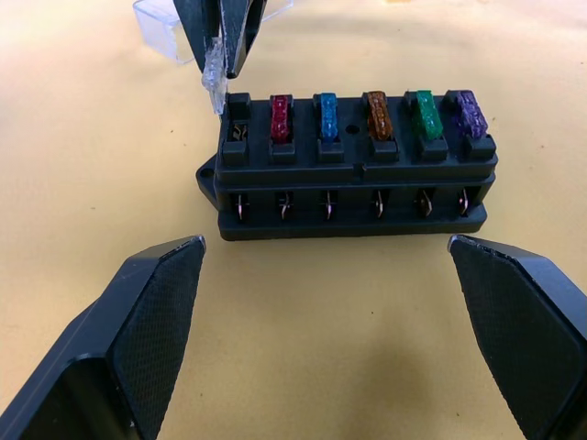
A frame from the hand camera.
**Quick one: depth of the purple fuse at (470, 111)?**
11.7 cm.

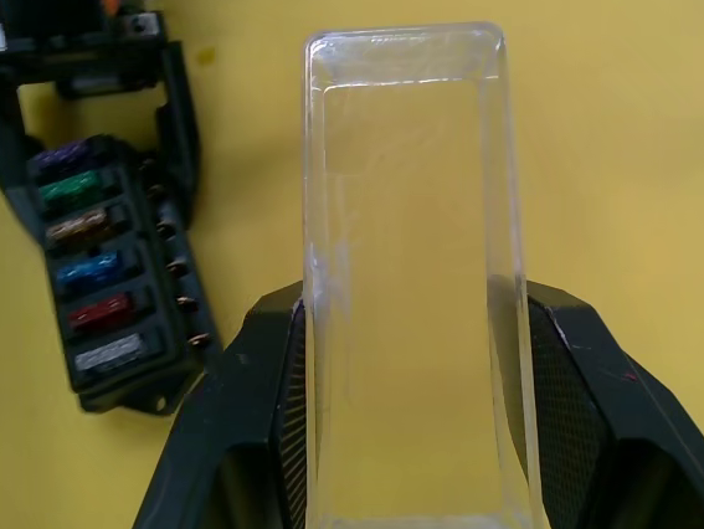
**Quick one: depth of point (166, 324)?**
15.7 cm.

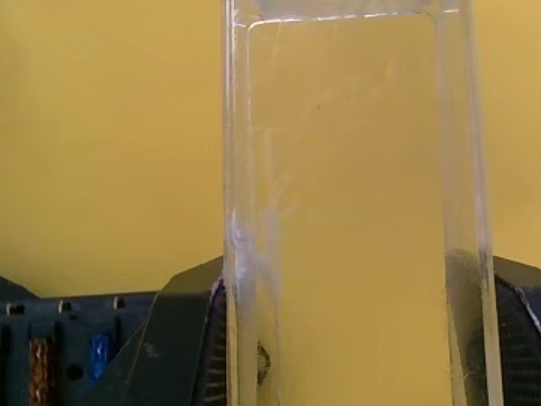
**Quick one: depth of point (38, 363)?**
16.7 cm.

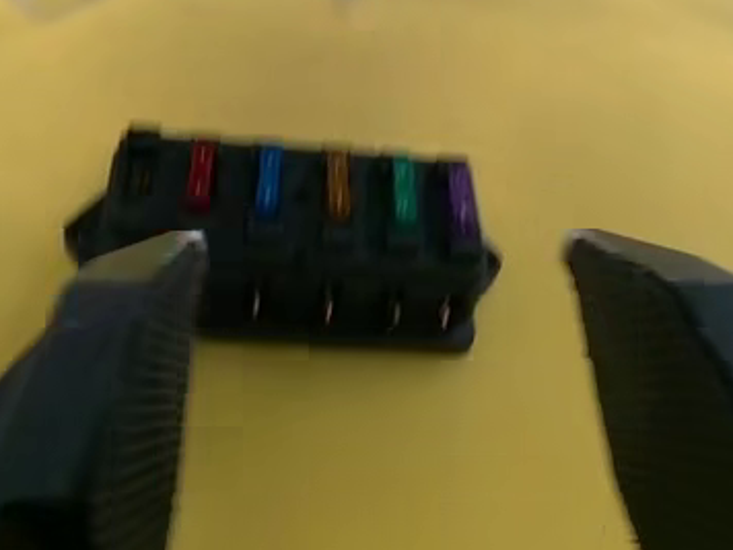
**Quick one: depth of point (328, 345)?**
19.9 cm.

